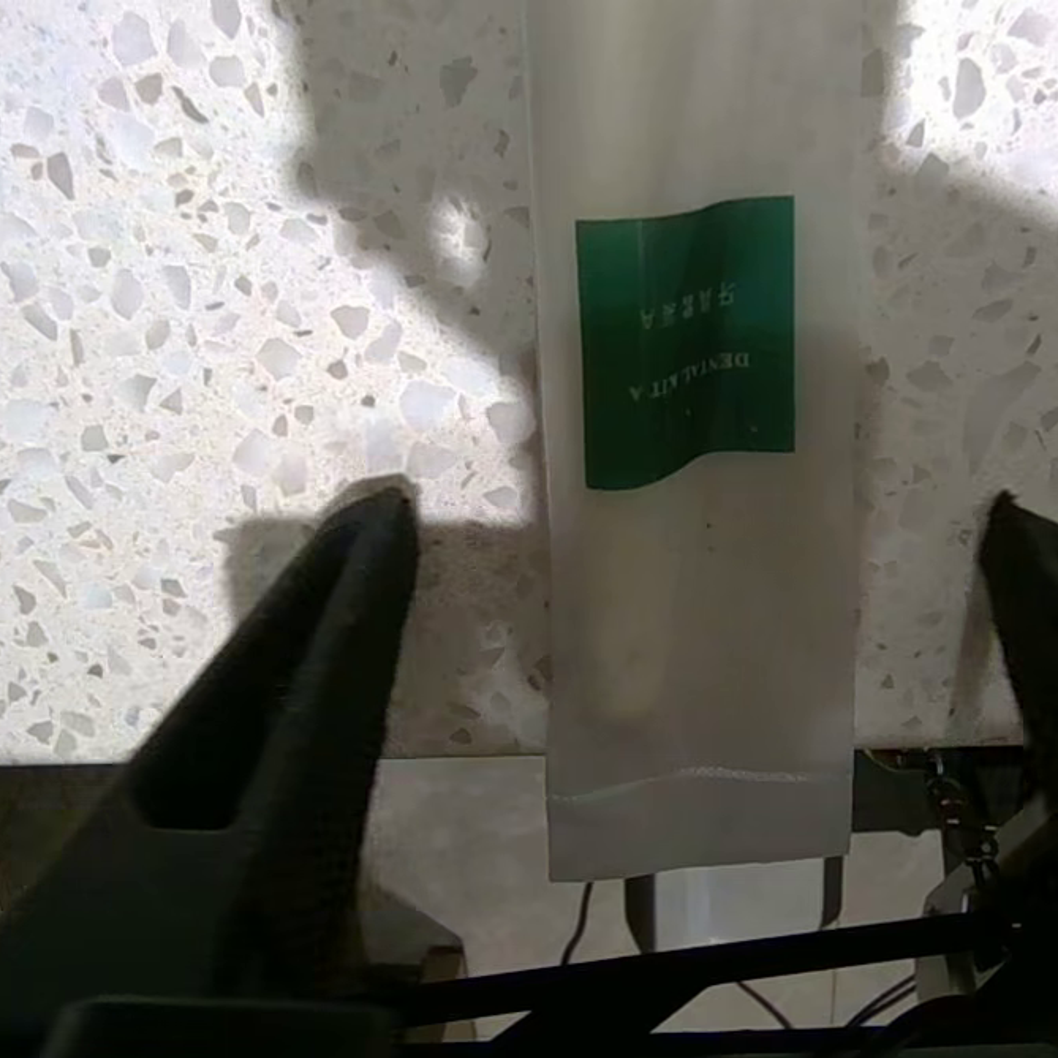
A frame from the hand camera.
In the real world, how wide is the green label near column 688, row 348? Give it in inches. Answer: 1.0 in
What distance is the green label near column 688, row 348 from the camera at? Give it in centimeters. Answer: 11.9 cm
